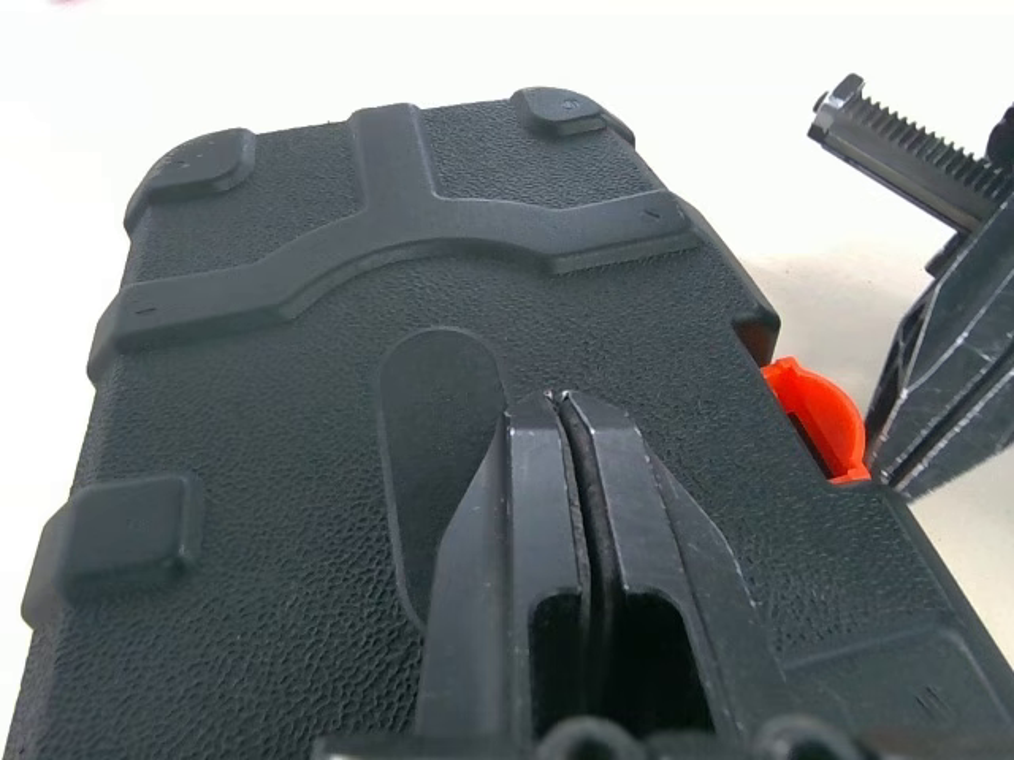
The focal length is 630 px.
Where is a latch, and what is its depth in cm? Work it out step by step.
Position in the image: (816, 417)
Edge pixels: (787, 357), (866, 479)
Size in pixels = sqrt((866 - 787)^2 + (479 - 357)^2) = 145 px
Real size: about 2.5 cm
Distance = focal length * real size / size in pixels = 630 * 2.5 / 145 = 10.9 cm
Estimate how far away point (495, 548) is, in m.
0.063
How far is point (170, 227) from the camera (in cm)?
14.3
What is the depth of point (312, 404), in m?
0.109
